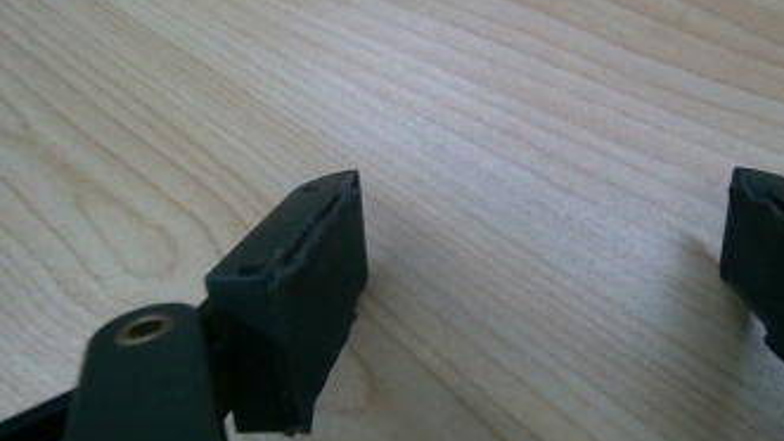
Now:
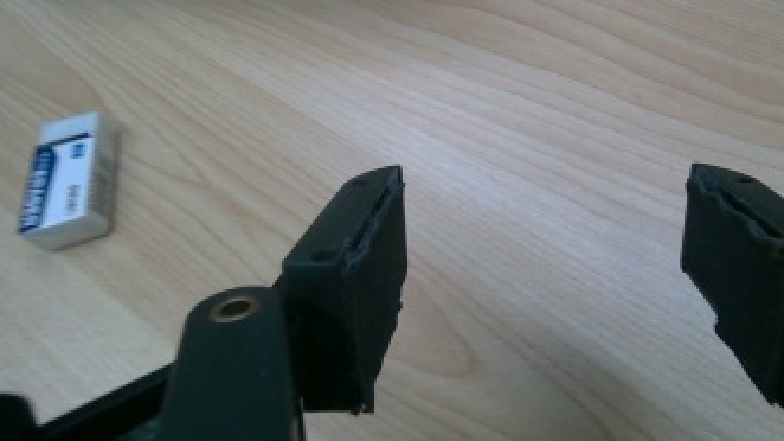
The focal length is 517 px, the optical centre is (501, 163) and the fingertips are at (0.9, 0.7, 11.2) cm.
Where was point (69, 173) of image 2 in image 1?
out of view
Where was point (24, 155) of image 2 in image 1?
out of view
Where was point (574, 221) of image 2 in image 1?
[526, 196]
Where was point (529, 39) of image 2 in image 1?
out of view
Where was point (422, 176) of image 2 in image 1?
[328, 133]
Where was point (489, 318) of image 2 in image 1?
[401, 330]
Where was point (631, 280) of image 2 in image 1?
[597, 278]
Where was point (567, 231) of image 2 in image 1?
[515, 209]
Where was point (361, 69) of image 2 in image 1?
out of view
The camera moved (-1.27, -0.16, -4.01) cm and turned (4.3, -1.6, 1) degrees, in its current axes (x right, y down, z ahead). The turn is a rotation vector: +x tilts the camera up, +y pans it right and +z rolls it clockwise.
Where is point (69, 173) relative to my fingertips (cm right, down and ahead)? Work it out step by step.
In image 1: out of view, so can't triangulate
Estimated depth ≈ 15.2 cm
Right of the camera ≈ -12.9 cm
Down from the camera ≈ 0.3 cm
Offset = (right, down, depth) − fingertips = (-12.9, 0.3, 15.2) − (0.9, 0.7, 11.2) = (-13.8, -0.4, 4.0) cm
Would closing now pinch that exact spot? no
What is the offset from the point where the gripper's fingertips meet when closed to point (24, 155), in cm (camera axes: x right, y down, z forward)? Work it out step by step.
In image 1: out of view, so can't triangulate
Estimated depth ≈ 17.1 cm
Right of the camera = (x − centre x) × depth / focal length = (24 − 501) × 17.1 / 517 = -15.8 cm
Down from the camera = (y − centre y) × depth / focal length = (155 − 163) × 17.1 / 517 = -0.3 cm
Offset = (right, down, depth) − fingertips = (-15.8, -0.3, 17.1) − (0.9, 0.7, 11.2) = (-16.7, -1.0, 5.9) cm
Would closing now pinch that exact spot? no
